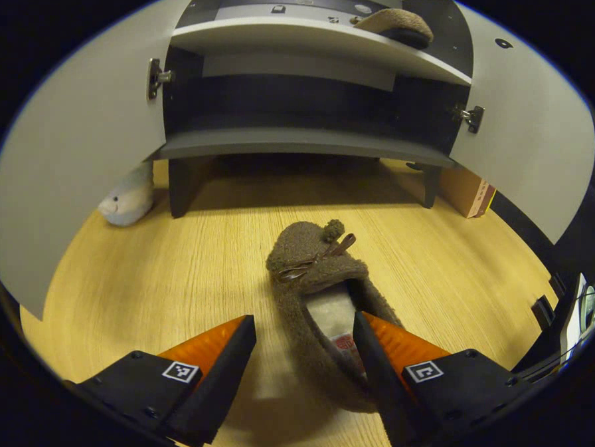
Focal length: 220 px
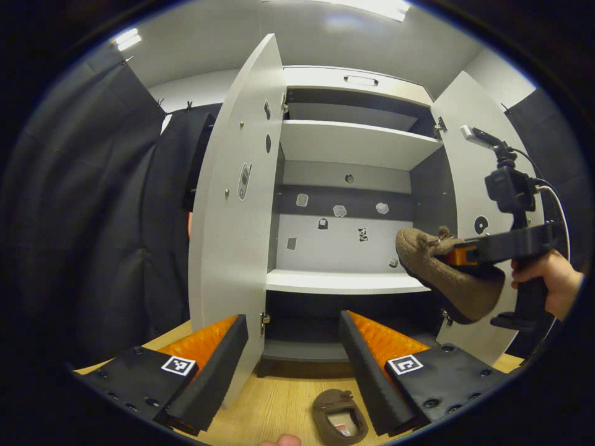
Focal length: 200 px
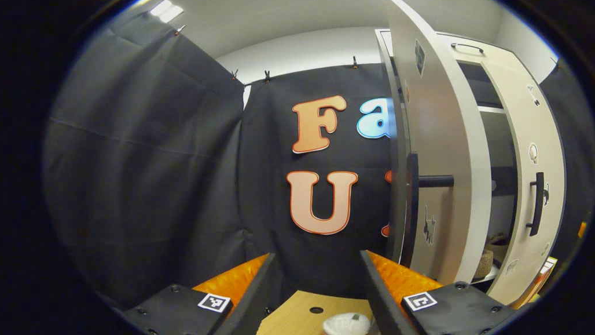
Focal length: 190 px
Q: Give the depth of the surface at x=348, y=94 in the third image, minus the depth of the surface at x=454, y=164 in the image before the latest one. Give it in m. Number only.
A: 0.445
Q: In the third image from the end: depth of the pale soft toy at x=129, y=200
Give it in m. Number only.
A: 0.257
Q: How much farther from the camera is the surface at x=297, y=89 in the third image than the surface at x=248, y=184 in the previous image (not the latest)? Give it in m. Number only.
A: 0.700
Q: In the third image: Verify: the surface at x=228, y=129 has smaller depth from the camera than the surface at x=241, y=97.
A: yes
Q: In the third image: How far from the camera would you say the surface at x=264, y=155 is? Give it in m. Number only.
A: 0.943
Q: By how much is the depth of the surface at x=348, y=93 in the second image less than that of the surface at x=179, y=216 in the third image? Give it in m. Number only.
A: 0.096
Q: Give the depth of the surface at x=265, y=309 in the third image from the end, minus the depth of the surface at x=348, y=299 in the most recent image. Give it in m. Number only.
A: -0.466
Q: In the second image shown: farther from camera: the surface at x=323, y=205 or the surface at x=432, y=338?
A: surface at x=323, y=205
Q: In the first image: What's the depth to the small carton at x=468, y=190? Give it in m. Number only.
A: 0.366
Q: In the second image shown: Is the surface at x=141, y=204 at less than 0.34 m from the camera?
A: no
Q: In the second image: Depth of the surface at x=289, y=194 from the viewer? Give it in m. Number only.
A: 0.713
